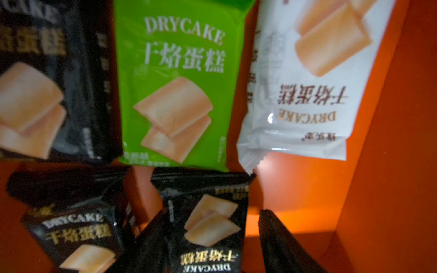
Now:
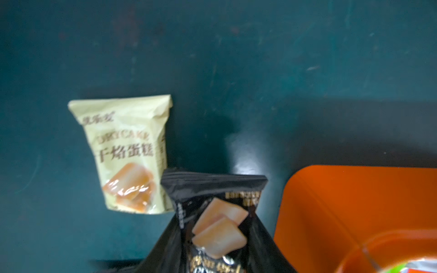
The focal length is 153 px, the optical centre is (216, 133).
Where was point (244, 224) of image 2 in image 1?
on the gripper
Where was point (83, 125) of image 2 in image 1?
out of view
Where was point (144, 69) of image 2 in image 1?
out of view
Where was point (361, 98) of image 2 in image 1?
out of view
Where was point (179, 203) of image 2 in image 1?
moved
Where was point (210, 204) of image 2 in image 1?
moved
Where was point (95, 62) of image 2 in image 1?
out of view
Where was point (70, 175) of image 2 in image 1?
out of view
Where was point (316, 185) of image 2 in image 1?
out of view
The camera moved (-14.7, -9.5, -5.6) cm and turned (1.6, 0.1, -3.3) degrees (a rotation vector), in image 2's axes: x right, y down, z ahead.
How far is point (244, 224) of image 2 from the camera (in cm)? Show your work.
Same point in image 1: it moves with the camera, so can't triangulate
Estimated depth ≈ 7.3 cm
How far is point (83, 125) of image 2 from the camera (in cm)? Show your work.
Same point in image 1: out of view, so can't triangulate
Estimated depth ≈ 8.0 cm
